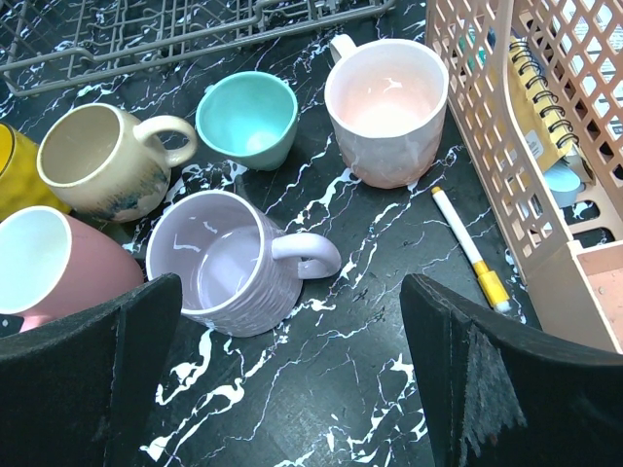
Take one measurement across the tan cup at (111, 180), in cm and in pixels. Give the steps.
Actual span: about 9.7 cm
Opposite edges: (105, 220), (124, 112)
Span in pixels = sqrt((124 - 105)^2 + (220 - 112)^2) = 110 px
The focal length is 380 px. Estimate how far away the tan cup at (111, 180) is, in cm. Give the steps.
Depth = focal length * actual span / span in pixels = 380 * 9.7 / 110 = 33.5 cm
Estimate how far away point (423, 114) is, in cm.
28.9
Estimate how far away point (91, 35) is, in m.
0.514
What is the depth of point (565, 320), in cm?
23.6
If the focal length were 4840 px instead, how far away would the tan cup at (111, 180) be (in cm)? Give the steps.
Depth = focal length * actual span / span in pixels = 4840 * 9.7 / 110 = 426.8 cm
